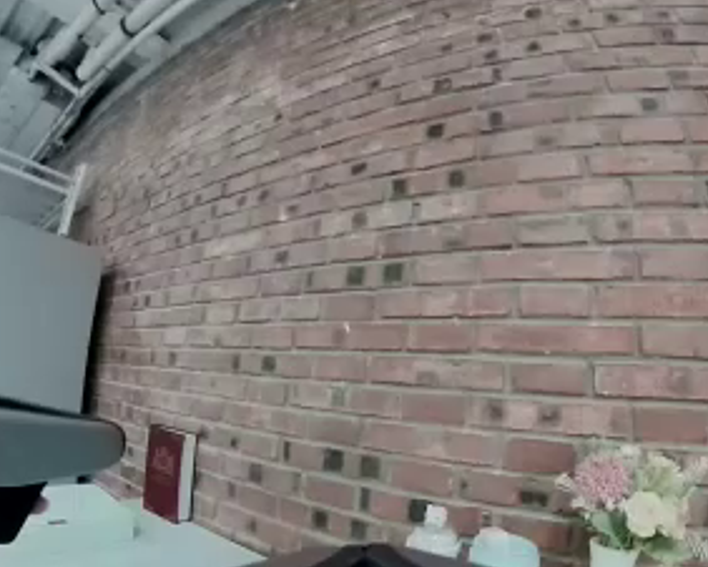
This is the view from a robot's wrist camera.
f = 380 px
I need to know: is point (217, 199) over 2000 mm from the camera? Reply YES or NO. NO
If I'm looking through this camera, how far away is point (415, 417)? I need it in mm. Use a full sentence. Point (415, 417) is at a depth of 579 mm.
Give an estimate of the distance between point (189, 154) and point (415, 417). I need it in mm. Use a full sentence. The distance from point (189, 154) to point (415, 417) is 1109 mm.
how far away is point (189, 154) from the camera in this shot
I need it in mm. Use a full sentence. From the lens, point (189, 154) is about 1208 mm away.
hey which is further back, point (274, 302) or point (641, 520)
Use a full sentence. Of point (274, 302) and point (641, 520), the one sitting further away is point (274, 302).
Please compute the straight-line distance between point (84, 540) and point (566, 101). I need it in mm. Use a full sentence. As the crow flies, point (84, 540) to point (566, 101) is 1214 mm.
